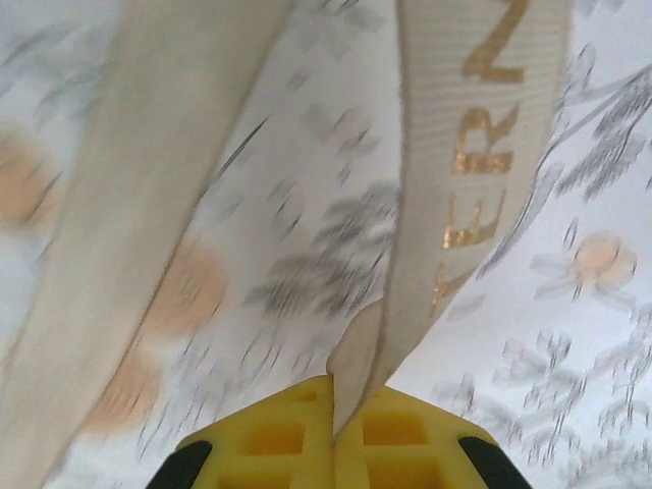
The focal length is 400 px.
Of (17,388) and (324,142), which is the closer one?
(324,142)

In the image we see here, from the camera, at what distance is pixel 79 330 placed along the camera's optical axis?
0.100m

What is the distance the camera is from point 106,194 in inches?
3.38

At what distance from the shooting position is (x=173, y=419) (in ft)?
0.375

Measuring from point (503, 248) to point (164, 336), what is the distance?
87 millimetres

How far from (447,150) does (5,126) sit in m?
0.089

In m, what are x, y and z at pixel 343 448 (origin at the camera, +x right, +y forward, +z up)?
(0.002, 0.061, -0.032)

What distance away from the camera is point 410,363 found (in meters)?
0.108

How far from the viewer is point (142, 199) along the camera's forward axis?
87mm

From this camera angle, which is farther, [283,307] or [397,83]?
[283,307]

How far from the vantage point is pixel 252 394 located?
11.1 centimetres

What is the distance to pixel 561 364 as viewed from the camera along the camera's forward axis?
0.110 metres

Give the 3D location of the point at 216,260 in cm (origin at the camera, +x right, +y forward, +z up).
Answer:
(-2.6, 9.3, -0.4)

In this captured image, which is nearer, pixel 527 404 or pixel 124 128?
pixel 124 128

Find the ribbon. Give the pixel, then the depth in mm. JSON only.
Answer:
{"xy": [478, 153], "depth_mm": 80}

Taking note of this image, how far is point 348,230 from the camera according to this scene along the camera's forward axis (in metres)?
0.091

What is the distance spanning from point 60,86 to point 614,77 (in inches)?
4.32
